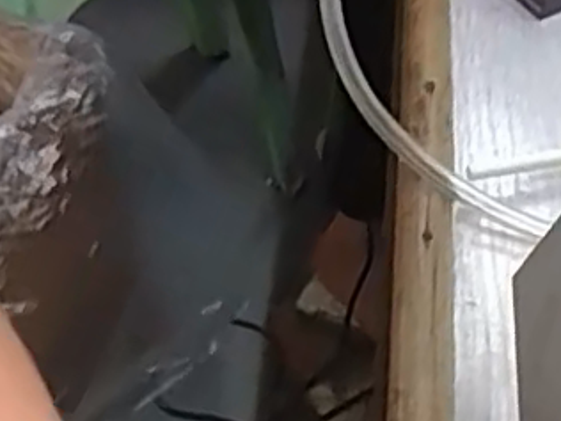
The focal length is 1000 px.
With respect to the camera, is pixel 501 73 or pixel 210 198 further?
pixel 210 198

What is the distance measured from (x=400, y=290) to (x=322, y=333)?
83.6 cm

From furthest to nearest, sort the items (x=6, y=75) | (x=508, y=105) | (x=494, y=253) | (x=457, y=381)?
1. (x=6, y=75)
2. (x=508, y=105)
3. (x=494, y=253)
4. (x=457, y=381)

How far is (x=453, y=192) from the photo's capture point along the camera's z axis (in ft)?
1.149

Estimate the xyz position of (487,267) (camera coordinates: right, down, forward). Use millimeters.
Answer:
(71, 19, 337)

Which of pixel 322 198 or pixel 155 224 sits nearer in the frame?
pixel 155 224

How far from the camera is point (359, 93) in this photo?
36.6 cm

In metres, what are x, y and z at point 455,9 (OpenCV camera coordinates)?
(0.074, -0.085, 0.422)

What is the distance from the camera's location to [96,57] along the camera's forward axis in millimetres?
797

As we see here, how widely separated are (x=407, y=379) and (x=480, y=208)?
80 mm

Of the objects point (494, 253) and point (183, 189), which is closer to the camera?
point (494, 253)

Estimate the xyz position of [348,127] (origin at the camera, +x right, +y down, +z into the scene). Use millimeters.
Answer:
(91, -110, 1331)

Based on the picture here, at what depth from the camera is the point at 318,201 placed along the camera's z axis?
1.377m

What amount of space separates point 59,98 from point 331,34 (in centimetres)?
42.6

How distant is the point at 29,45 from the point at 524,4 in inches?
19.65

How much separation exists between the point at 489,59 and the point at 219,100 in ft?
3.179

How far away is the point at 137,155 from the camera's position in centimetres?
99.5

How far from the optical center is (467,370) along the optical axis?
308 mm

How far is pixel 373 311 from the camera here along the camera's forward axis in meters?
1.050

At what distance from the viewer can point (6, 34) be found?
33.08 inches

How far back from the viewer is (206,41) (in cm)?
149.5

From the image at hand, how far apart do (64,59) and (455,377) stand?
0.560 metres

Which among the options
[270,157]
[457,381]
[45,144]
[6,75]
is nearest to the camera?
[457,381]
